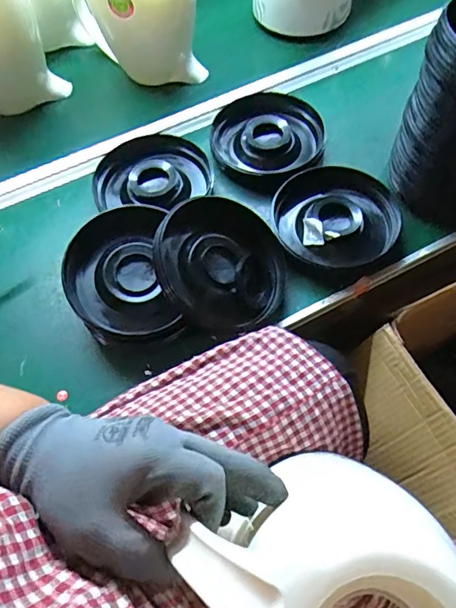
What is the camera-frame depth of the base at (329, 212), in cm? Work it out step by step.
Edge pixels: (272, 219), (402, 219)
True size parallel to the image plane ≈ 16.2 cm
Size in the image = 402 - 272 = 130 px
Focal length ≈ 480 px
Distance = focal length × true size / size in the image = 480 × 16.2 / 130 = 59.8 cm
